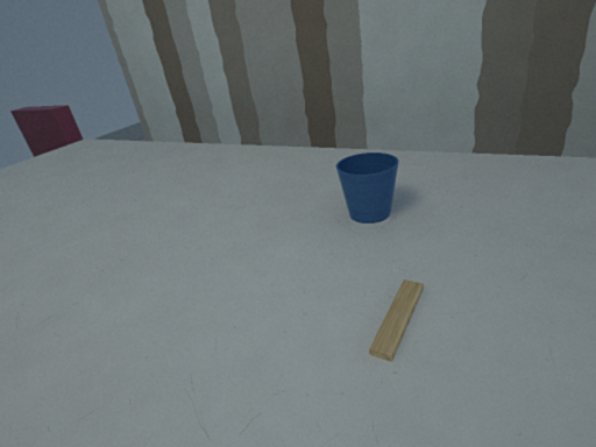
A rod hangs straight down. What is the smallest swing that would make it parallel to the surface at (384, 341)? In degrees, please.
90°.

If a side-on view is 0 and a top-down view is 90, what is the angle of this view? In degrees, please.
29°.

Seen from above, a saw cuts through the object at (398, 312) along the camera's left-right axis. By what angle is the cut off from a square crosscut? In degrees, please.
35°.

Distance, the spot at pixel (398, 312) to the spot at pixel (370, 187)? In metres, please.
0.18 m.

